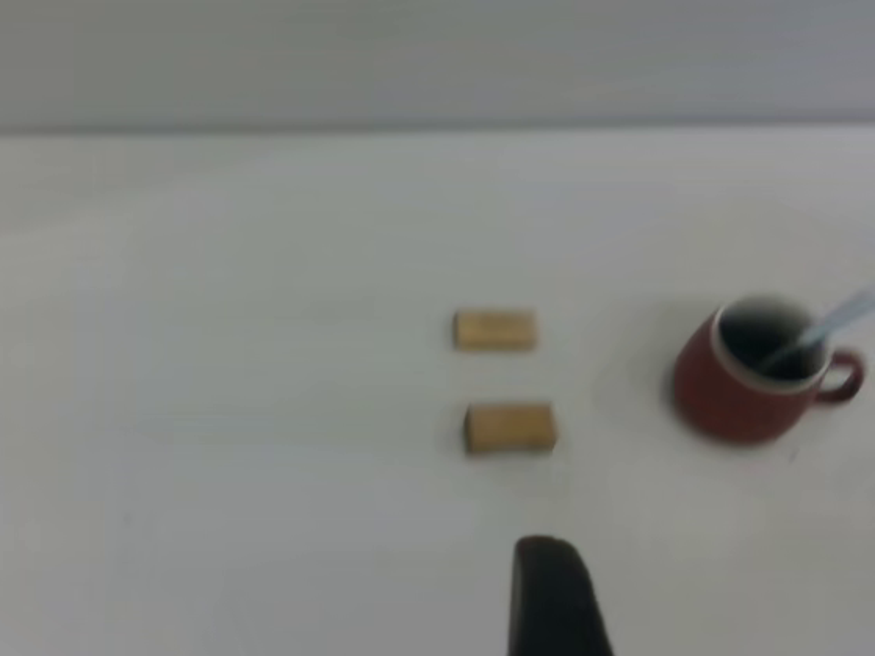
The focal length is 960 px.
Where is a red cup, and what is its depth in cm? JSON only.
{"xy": [738, 403], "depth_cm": 65.5}
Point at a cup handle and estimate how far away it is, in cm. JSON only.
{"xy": [846, 359], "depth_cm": 70.8}
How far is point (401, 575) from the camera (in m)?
0.639
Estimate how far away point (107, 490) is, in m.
0.664
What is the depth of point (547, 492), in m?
0.672
